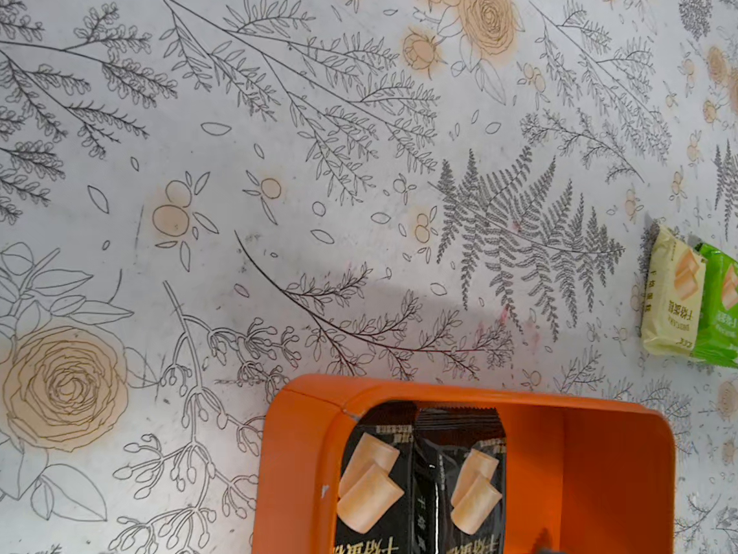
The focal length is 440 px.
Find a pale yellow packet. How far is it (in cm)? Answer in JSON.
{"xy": [672, 295], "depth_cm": 28.9}
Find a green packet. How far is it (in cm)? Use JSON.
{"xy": [718, 304], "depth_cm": 31.3}
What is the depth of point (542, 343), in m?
0.253
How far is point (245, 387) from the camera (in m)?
0.175
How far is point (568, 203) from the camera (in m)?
0.265
